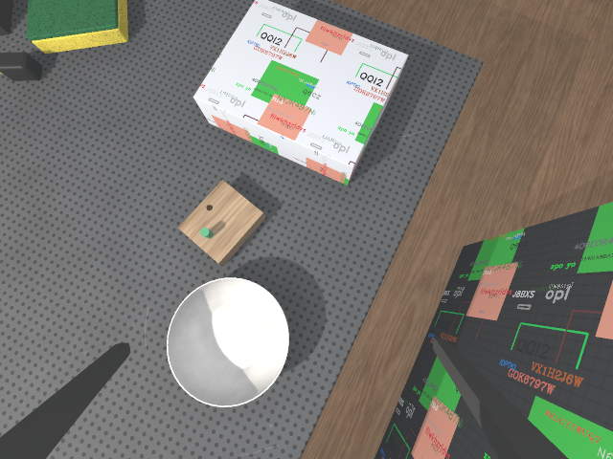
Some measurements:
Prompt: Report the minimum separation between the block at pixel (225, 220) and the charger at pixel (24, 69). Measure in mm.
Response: about 293 millimetres

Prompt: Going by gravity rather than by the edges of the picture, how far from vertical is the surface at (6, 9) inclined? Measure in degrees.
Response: about 0°

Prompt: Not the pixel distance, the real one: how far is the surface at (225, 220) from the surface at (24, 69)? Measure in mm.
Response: about 329 millimetres

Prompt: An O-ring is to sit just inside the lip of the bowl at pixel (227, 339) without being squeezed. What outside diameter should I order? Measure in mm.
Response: about 116 millimetres

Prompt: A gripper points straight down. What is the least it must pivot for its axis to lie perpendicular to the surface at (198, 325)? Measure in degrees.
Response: about 33°

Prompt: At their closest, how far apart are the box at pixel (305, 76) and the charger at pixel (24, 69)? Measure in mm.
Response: about 238 millimetres

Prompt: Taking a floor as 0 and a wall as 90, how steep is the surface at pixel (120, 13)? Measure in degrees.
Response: about 88°

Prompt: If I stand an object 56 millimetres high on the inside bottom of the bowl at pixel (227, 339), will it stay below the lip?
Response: no

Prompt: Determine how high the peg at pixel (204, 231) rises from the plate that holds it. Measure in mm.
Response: about 14 millimetres

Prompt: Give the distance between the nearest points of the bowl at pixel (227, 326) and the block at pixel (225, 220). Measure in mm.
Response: about 19 millimetres

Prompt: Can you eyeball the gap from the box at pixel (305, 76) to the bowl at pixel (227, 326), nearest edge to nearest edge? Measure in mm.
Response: about 148 millimetres

